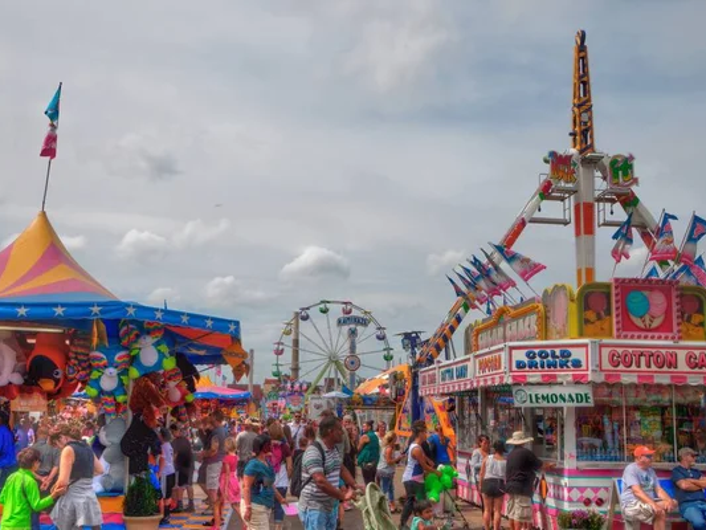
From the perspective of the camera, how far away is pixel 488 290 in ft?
55.6

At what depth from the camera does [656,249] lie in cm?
1534

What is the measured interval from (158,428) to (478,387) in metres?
5.31

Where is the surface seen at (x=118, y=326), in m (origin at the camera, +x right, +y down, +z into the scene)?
(-2.90, 0.76, 10.20)

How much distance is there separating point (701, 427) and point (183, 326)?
752 centimetres

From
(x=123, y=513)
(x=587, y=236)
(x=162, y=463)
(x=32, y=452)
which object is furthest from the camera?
(x=587, y=236)

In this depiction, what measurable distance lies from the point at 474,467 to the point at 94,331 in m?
5.97

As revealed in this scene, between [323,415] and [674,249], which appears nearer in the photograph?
[323,415]

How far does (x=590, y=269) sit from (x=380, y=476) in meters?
9.15

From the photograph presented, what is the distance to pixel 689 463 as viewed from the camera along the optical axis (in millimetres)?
10236

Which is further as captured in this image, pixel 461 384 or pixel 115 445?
pixel 461 384

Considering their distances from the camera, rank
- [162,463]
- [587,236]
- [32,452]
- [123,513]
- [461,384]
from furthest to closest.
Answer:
[587,236] → [461,384] → [162,463] → [123,513] → [32,452]

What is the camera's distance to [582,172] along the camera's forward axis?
1922 centimetres

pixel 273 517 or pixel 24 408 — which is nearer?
pixel 273 517

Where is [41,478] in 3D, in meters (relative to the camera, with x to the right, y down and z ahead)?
(-3.31, 2.27, 8.76)

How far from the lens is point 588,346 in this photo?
1112cm

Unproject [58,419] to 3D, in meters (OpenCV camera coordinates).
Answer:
(-3.69, 1.94, 10.35)

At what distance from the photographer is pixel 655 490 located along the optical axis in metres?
9.65

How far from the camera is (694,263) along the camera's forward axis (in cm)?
1512

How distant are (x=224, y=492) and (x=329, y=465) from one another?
193 inches

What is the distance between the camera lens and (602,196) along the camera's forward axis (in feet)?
64.4

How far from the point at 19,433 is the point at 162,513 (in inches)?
131

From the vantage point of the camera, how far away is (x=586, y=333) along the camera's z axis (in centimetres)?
1181
